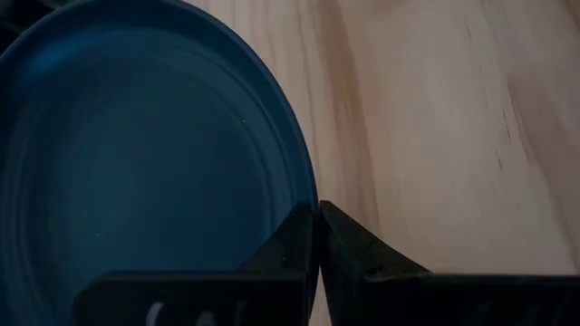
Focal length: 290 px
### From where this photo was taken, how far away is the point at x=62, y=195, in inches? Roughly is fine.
6 in.

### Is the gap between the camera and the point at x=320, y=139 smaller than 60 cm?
Yes.

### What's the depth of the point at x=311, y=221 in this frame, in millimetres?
86 mm.

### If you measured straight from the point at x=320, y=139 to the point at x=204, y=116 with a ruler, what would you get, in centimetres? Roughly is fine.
17 cm.

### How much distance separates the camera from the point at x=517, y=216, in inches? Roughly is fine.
8 in.

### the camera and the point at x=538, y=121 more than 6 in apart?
Yes.

